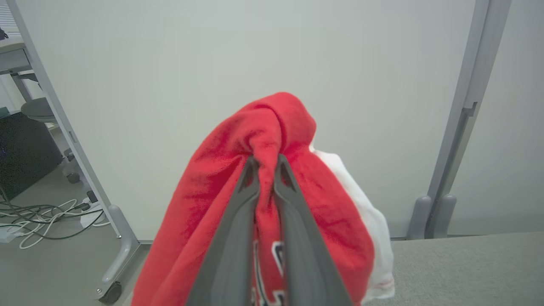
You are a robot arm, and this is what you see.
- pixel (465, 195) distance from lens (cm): 56
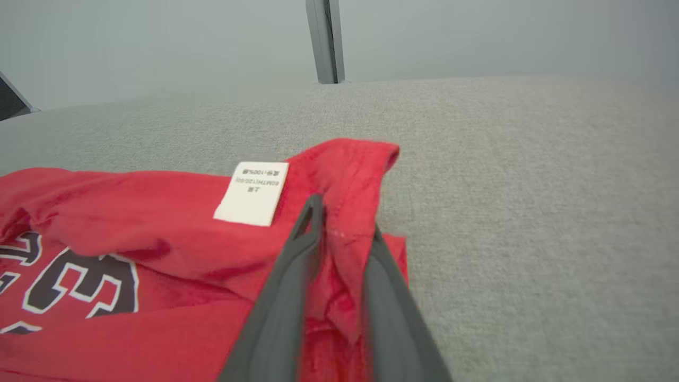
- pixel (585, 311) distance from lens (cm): 11
